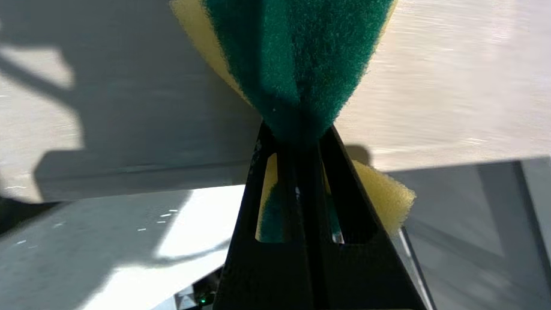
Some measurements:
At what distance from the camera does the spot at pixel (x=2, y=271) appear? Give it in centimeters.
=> 25.9 centimetres
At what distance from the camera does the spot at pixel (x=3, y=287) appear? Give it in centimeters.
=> 26.0 centimetres
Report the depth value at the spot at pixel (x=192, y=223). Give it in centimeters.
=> 29.6 centimetres
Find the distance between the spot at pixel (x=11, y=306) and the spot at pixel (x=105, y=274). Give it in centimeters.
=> 6.3 centimetres
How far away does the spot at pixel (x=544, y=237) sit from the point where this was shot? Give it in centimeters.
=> 47.7 centimetres
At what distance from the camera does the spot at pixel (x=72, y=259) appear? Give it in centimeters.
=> 27.2 centimetres
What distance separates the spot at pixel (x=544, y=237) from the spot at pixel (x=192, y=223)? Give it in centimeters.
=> 42.3 centimetres
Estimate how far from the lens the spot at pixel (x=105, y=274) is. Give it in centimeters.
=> 28.0 centimetres
